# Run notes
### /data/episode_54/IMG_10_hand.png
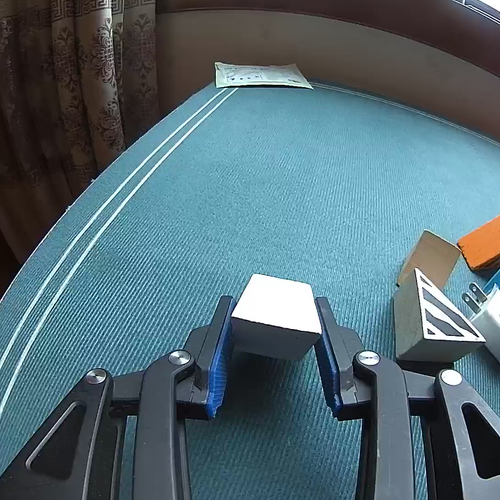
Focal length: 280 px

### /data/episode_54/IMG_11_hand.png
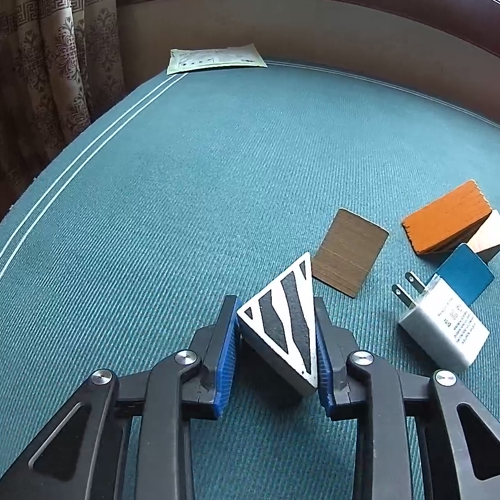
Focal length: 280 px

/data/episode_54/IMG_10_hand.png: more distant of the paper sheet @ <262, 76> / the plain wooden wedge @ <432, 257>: the paper sheet
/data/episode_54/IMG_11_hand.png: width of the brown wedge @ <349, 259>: 29 millimeters
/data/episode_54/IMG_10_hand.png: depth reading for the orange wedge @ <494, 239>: 167 millimeters
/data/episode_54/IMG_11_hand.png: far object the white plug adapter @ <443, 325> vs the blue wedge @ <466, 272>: the blue wedge
